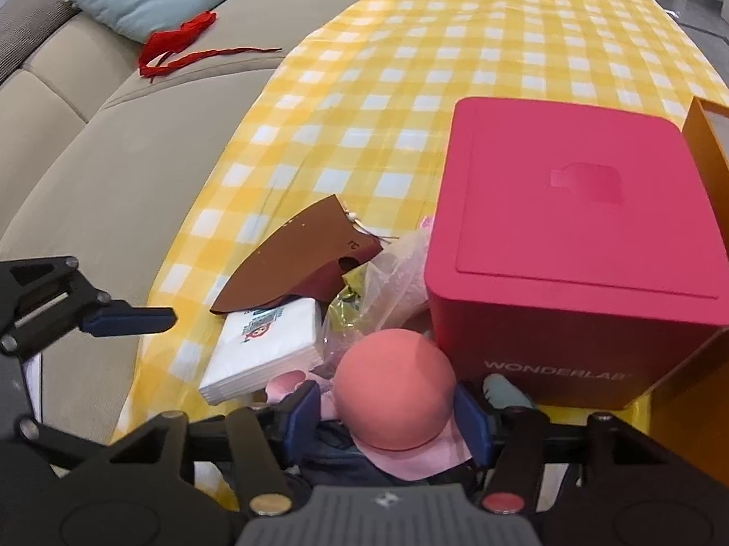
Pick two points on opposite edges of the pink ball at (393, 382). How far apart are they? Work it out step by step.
True size ~ 4.8 cm
Edge pixels: (385, 449), (401, 329)
Apparent size = sqrt((401 - 385)**2 + (449 - 329)**2) = 121 px
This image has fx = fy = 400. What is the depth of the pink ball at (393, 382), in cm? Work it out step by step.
Distance from the camera = focal length * true size / apparent size = 400 * 4.8 / 121 = 15.9 cm
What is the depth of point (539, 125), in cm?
15.3
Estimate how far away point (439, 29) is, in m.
0.451
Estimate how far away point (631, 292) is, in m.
0.109
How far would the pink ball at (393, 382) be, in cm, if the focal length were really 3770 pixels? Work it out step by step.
Distance from the camera = focal length * true size / apparent size = 3770 * 4.8 / 121 = 149.6 cm
